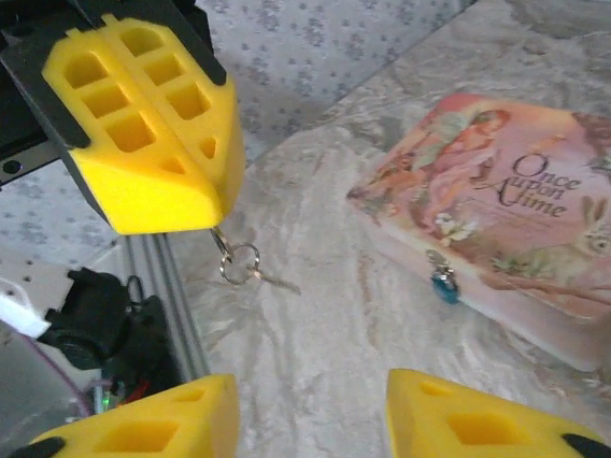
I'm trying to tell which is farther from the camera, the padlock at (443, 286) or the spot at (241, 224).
spot at (241, 224)
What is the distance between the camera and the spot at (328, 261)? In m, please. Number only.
0.50
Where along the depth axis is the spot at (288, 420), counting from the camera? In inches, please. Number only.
15
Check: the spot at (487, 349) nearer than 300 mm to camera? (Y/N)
N
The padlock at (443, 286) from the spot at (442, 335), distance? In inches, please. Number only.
2
